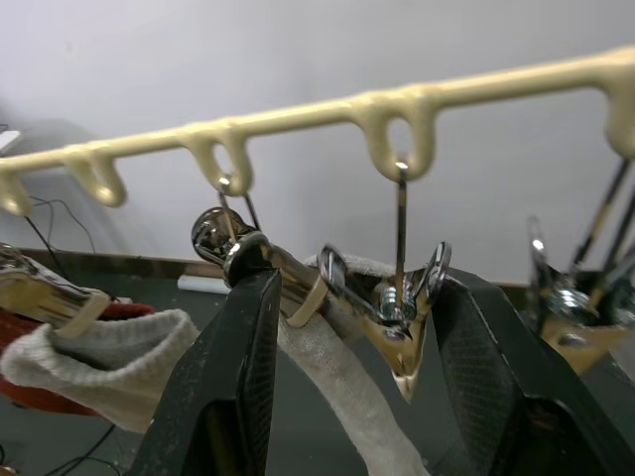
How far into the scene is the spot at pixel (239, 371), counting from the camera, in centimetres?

The depth is 6.3 cm.

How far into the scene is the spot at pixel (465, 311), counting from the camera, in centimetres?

The depth is 7.9 cm.

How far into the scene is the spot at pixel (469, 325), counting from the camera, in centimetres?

The depth is 7.7 cm.

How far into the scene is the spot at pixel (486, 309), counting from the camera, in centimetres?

The depth is 7.3 cm.

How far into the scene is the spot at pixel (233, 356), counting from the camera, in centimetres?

The depth is 6.6 cm.

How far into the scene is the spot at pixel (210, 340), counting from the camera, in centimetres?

The depth is 7.0 cm.

